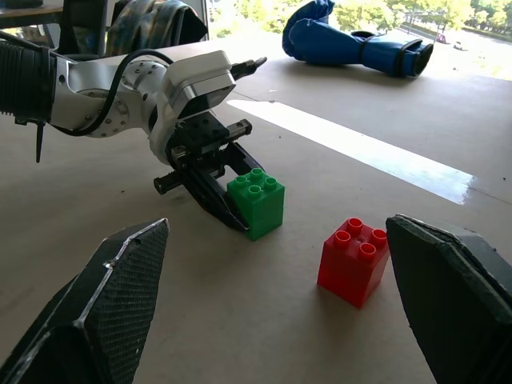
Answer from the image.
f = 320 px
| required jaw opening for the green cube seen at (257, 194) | 3.6 cm. |
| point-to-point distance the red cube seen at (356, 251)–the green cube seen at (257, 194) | 7.7 cm. |
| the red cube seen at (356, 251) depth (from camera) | 17.9 cm. |
